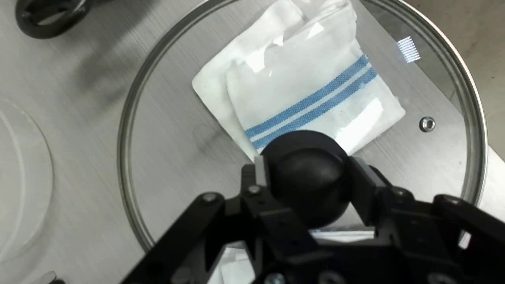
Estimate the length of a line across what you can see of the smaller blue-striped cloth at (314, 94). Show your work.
Actual size ≈ 14.6 cm
Endpoints: (244, 130), (371, 66)
Size in pixels = √((371 - 244)² + (130 - 66)²) = 142 px
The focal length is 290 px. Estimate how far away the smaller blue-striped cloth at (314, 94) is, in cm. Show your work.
Depth = focal length × actual size / size in pixels = 290 × 14.6 / 142 = 29.8 cm
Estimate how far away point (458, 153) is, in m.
0.298
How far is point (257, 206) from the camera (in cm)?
11.3
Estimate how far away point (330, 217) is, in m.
0.157
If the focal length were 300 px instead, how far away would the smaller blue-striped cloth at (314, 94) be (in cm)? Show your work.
Depth = focal length × actual size / size in pixels = 300 × 14.6 / 142 = 30.8 cm
